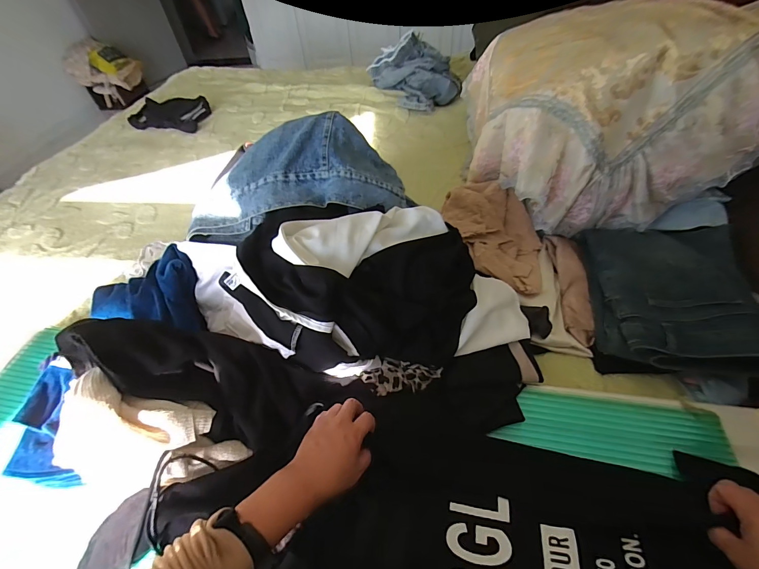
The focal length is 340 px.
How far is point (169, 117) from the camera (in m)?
1.431
